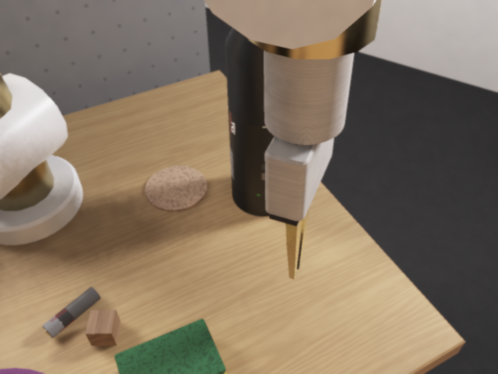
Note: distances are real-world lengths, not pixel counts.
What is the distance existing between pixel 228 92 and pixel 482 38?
6.710 feet

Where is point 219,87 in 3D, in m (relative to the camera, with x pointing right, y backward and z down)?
(-0.053, -0.863, -0.179)

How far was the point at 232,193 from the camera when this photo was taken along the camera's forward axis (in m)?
0.668

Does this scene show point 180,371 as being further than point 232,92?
No

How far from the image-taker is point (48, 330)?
51.5 centimetres

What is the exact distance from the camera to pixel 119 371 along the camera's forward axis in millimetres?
464

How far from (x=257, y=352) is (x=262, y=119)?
253mm

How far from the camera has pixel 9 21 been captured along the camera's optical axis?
29.22 inches

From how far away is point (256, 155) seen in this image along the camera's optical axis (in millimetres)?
570

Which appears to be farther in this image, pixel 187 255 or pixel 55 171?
pixel 55 171

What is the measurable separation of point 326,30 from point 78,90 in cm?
73.2

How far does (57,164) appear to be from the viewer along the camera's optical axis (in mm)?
673

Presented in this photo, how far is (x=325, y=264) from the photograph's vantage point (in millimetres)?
593

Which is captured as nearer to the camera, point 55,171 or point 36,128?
point 36,128

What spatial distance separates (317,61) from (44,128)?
404 mm

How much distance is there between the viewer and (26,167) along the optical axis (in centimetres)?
56.7

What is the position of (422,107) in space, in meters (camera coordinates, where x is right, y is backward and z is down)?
(0.803, -2.212, -0.368)
